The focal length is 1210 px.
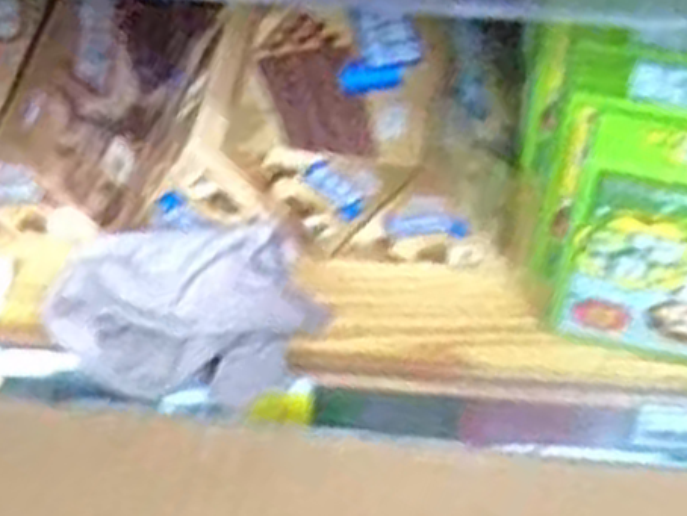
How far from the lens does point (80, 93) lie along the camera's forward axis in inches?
26.88

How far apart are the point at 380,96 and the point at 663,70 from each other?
0.493 ft

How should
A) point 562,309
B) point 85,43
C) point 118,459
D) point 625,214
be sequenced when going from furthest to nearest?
point 85,43 → point 562,309 → point 625,214 → point 118,459

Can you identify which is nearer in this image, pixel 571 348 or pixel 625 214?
pixel 625 214

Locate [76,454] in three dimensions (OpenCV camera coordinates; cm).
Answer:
(-7.3, 5.4, 33.8)

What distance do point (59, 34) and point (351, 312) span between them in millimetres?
223

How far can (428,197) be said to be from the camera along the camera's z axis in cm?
63.9

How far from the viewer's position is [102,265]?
0.63m

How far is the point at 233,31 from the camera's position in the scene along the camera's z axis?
0.68 meters

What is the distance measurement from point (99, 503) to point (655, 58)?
37.5 cm

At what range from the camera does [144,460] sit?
339 mm

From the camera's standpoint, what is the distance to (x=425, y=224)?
2.144ft

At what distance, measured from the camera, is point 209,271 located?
0.61 metres

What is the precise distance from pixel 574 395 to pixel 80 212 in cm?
28.9

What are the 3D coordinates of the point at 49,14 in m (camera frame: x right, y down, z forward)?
(-0.162, -0.135, 0.679)

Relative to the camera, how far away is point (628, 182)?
55.2cm

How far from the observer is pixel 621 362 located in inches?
25.68

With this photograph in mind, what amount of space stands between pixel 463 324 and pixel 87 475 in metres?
0.35

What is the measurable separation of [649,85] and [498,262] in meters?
0.14

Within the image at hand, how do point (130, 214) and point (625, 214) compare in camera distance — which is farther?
point (130, 214)

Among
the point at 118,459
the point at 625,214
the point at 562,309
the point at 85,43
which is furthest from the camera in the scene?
the point at 85,43

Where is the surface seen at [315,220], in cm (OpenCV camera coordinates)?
(-1.5, -2.1, 66.2)
